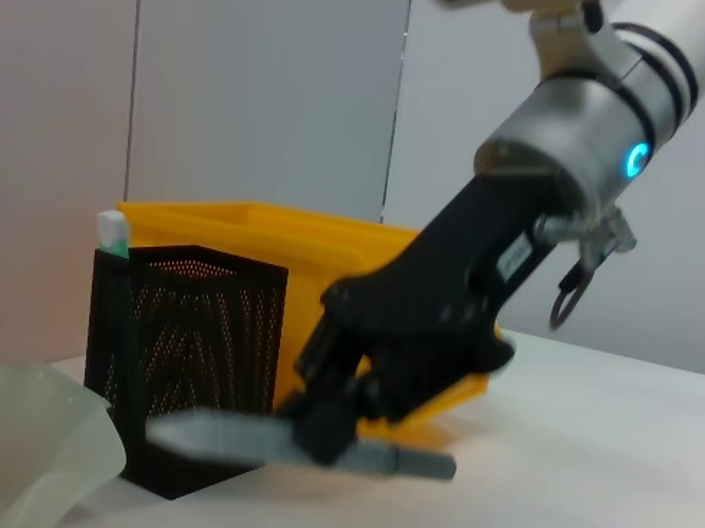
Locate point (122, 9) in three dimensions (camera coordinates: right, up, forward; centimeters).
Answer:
(-16.1, 17.8, 61.3)

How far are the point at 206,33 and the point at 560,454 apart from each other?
0.412 metres

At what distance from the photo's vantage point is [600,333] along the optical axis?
954 millimetres

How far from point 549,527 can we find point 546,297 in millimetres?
540

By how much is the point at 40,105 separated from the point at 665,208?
0.635 m

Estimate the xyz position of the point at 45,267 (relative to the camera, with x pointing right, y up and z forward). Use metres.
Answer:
(-0.210, -0.002, 0.592)

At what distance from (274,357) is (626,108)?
217 millimetres

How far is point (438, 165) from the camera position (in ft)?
3.210

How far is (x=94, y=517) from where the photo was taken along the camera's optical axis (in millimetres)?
390

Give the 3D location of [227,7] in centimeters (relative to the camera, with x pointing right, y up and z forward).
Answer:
(-10.1, 20.7, 70.9)

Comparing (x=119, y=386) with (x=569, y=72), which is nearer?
(x=569, y=72)

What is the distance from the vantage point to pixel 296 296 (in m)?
0.491

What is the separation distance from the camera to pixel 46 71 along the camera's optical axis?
56.6 centimetres

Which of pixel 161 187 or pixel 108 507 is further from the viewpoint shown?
pixel 161 187

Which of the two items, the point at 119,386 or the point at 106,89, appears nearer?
the point at 119,386

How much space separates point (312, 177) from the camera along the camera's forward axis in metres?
0.858

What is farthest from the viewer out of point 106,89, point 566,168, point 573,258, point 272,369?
point 573,258

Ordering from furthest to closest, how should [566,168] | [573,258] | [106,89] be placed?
[573,258] > [106,89] > [566,168]

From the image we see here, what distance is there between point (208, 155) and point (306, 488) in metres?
0.350

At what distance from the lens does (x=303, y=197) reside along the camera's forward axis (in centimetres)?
85.2

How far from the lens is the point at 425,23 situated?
3.169ft

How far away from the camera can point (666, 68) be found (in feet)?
1.130

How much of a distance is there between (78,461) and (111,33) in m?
0.356
